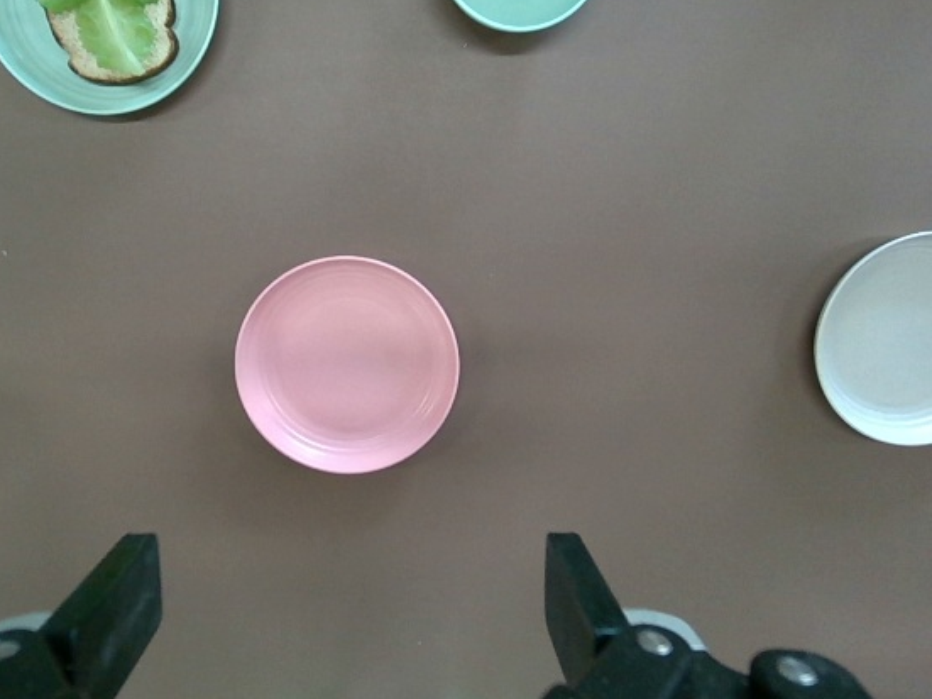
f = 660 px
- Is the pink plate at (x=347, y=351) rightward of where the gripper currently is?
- no
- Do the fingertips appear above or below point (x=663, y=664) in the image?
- above
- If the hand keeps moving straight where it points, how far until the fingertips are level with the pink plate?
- around 43.7 centimeters
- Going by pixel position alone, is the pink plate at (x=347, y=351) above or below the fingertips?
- above
